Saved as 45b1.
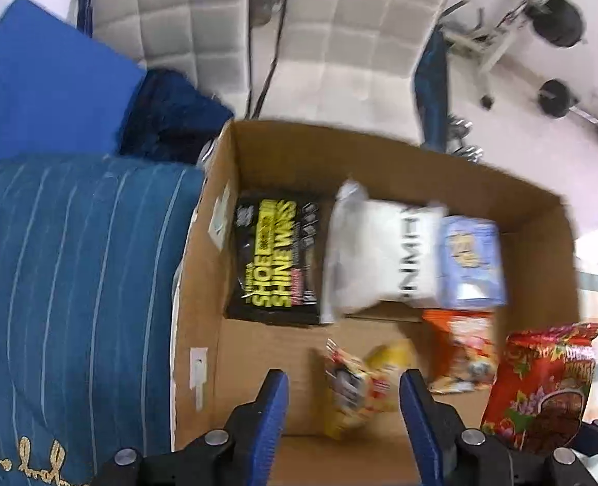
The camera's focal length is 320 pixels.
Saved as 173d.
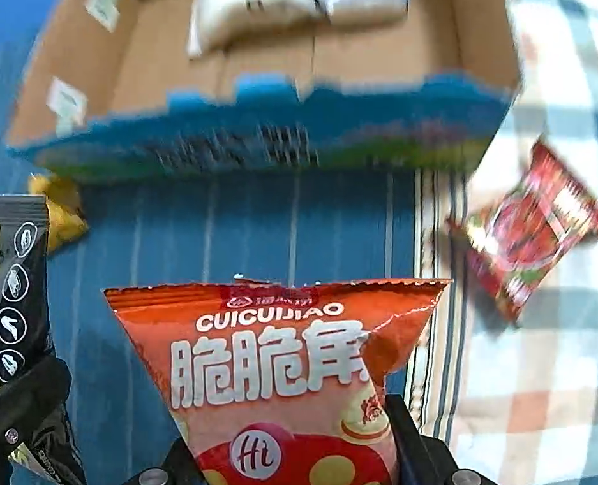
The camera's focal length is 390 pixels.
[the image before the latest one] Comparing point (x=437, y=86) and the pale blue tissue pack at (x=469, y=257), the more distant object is point (x=437, y=86).
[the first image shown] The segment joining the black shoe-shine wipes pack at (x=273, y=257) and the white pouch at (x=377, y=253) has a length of 8.8 centimeters.
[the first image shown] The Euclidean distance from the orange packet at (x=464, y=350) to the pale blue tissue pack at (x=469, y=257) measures 8.9 centimeters.
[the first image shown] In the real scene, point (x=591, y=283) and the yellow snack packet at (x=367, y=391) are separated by 39.6 centimeters, point to point.
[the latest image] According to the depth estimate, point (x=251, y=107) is 21.8 centimeters from the camera.
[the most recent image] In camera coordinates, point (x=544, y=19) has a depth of 30.8 centimeters.
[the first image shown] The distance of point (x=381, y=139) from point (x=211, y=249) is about 15.1 centimeters.
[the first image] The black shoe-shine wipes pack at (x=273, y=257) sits 27.1 centimeters from the camera.
